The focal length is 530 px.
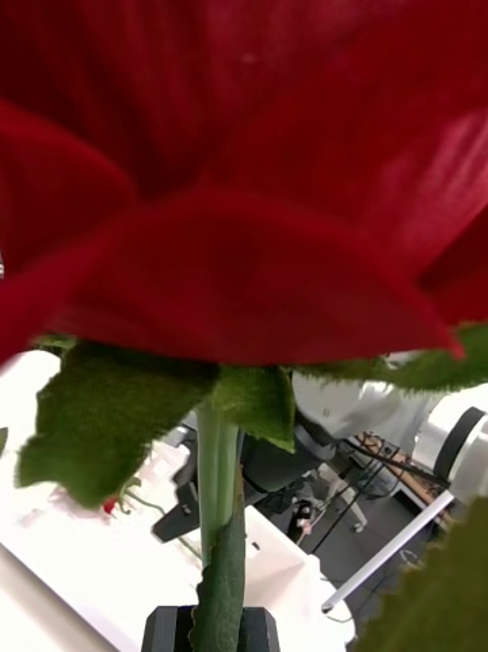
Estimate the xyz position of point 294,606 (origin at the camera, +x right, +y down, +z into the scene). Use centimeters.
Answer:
(6.5, 36.1, 66.4)

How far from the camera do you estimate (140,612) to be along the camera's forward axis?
57.8 cm

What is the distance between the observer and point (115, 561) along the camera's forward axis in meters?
0.618

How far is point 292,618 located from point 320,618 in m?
0.038

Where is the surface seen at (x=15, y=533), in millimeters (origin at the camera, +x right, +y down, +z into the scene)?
(-243, 221, 539)

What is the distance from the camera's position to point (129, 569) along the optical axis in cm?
62.2

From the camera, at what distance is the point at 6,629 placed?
17.85 inches

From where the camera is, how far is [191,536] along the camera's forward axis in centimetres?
73.4

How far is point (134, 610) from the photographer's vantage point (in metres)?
0.574

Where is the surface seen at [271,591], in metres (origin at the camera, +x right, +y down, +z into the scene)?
(0.039, 0.372, 0.724)

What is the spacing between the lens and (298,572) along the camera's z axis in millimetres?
720

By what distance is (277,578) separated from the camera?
73.2cm

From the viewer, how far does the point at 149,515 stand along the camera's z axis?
2.362ft
